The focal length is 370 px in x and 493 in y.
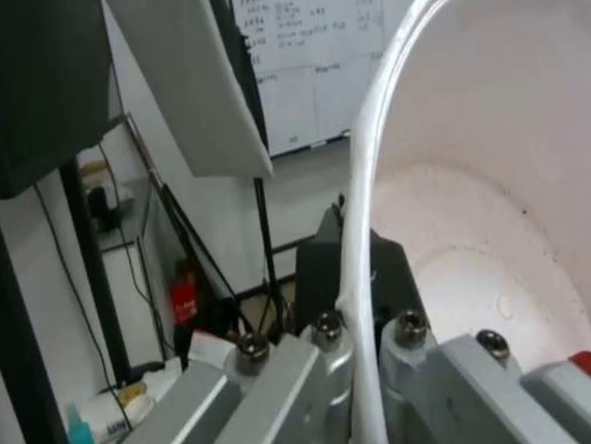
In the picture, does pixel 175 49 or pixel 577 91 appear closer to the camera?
pixel 577 91

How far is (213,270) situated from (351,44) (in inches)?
62.56

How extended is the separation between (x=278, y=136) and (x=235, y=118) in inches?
48.27

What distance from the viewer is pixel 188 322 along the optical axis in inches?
94.86

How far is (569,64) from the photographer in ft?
0.627

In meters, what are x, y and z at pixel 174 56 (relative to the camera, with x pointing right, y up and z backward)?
(-0.442, 0.455, -1.389)

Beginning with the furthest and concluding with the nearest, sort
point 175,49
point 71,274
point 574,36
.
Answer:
point 175,49 > point 71,274 > point 574,36

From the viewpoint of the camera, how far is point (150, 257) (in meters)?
1.803

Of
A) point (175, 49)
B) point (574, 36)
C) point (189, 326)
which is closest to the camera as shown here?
point (574, 36)

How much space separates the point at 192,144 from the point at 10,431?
1.094 m

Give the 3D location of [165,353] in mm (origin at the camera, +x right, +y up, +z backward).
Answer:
(-599, -457, -1723)

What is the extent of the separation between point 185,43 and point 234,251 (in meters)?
1.625

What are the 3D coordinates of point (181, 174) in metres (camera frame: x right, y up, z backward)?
(-0.784, 0.244, -2.602)

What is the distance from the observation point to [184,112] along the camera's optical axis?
152.7 cm

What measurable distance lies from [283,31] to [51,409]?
2251mm

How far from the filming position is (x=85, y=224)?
1067 millimetres

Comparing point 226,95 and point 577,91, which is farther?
point 226,95

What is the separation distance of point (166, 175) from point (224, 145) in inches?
48.09

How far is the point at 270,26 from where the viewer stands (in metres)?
2.468

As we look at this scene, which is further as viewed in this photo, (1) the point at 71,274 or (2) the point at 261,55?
(2) the point at 261,55

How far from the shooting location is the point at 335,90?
8.814 ft

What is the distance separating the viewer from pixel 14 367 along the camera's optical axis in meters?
0.565

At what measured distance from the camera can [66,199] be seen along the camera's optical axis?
105.4cm
